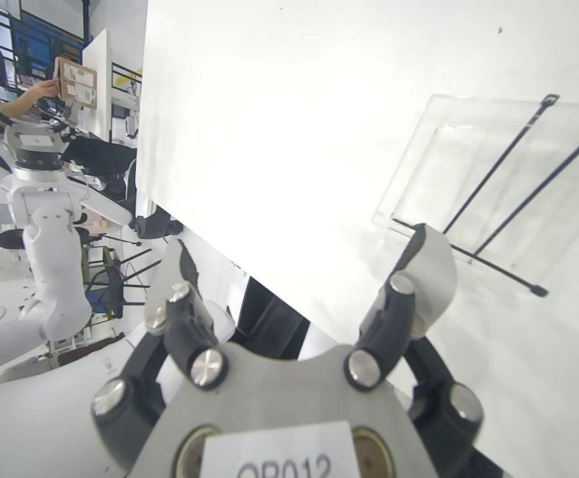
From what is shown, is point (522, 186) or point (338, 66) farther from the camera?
point (338, 66)

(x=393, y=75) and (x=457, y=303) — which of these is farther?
(x=393, y=75)

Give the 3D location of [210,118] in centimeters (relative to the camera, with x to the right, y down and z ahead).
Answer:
(-15.0, -20.2, 36.9)

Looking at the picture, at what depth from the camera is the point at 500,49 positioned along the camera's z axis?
0.140 meters

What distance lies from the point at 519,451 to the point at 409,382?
0.236 ft

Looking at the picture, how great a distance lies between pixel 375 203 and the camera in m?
0.196

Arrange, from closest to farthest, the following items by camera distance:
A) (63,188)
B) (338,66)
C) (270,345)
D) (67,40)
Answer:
(338,66) < (63,188) < (270,345) < (67,40)

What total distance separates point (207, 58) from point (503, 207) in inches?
18.69

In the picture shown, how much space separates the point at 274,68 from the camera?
0.268m

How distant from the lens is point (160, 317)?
0.244 feet

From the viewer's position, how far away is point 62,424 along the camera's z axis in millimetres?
280

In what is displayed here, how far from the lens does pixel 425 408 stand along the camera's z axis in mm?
68

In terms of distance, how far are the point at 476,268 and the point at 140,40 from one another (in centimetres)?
343.5

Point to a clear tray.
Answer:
(451, 117)

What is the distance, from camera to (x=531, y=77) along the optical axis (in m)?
0.131

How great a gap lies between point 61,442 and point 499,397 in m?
0.508

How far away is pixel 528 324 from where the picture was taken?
5.38 inches

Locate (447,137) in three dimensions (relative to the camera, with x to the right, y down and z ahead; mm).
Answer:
(121, -72, 160)
